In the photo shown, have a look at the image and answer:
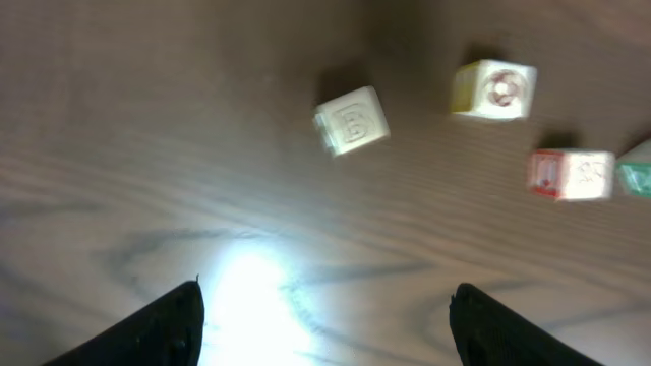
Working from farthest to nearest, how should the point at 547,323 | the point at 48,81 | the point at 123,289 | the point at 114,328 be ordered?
1. the point at 547,323
2. the point at 123,289
3. the point at 48,81
4. the point at 114,328

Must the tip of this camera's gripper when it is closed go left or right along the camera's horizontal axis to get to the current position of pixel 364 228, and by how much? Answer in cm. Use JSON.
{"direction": "right", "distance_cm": 2.6}

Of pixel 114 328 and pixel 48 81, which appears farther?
pixel 48 81

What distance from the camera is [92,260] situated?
0.205 m

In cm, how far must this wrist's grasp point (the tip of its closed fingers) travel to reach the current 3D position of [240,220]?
13.0

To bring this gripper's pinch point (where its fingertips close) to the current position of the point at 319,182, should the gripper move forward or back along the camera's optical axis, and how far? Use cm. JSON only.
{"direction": "forward", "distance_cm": 12.0}

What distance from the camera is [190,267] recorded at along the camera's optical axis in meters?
0.213

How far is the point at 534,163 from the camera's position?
9.14 inches

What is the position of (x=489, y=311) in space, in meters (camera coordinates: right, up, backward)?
(0.037, -0.029, -0.075)

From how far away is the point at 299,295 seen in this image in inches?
8.87

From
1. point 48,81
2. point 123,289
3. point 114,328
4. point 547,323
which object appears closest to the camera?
point 114,328

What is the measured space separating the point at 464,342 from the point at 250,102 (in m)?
0.170

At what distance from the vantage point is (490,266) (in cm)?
24.0

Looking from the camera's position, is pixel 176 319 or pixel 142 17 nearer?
pixel 176 319

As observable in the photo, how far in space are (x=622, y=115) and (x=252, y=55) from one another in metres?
0.261

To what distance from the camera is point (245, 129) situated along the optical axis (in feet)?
0.672

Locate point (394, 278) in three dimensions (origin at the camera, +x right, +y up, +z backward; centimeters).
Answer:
(4.7, -6.6, -23.2)

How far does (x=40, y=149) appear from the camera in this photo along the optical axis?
0.192 metres

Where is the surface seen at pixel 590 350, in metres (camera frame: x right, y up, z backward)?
(0.211, -0.134, -0.262)

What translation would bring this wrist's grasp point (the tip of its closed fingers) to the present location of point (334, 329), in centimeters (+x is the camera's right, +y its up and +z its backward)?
(0.6, -6.9, -13.7)

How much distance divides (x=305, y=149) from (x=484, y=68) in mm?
115

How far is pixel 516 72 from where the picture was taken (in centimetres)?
18.9

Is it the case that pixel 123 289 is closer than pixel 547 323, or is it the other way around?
pixel 123 289

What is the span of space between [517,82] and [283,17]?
0.143 m

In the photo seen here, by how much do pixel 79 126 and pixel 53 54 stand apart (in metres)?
0.042

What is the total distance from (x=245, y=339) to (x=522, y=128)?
24.0 cm

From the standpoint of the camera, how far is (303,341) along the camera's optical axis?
23.1 cm
